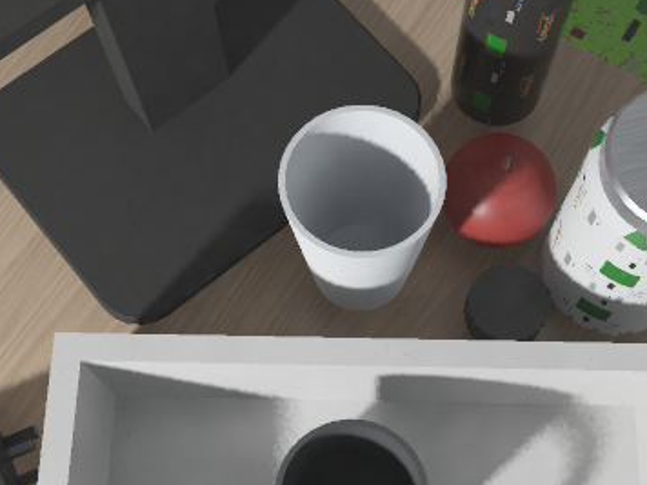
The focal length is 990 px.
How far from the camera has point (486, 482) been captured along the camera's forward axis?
50.1 centimetres

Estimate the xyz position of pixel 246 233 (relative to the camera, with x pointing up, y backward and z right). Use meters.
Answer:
(0.005, -0.548, -0.042)

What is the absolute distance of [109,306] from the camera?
0.535m

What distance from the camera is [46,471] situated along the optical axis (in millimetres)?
438

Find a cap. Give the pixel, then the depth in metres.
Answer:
(506, 304), 0.517 metres

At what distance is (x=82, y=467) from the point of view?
0.460 metres

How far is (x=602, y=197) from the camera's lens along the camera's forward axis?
42.8cm

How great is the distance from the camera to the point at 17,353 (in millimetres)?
537

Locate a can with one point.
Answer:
(517, 6)

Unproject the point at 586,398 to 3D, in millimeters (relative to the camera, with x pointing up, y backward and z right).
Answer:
(-80, -501, 135)

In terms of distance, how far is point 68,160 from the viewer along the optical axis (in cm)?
56.7

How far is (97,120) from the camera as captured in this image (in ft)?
1.890
